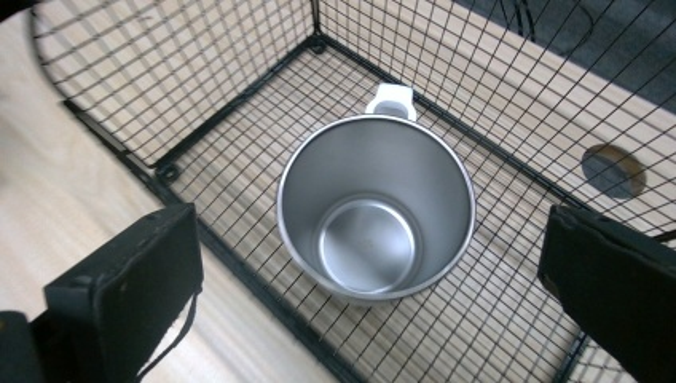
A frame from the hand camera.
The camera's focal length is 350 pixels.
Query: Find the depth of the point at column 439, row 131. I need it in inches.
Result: 11.6 inches from the camera.
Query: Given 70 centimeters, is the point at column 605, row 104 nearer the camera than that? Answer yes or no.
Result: Yes
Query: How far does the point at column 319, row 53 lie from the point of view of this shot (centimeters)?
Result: Depth: 33.4 centimeters.
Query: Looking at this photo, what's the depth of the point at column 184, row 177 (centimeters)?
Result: The depth is 28.2 centimeters.
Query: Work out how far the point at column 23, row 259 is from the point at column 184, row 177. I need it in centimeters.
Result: Roughly 13.1 centimeters.
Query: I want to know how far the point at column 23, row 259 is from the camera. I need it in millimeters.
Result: Looks like 261 millimeters.
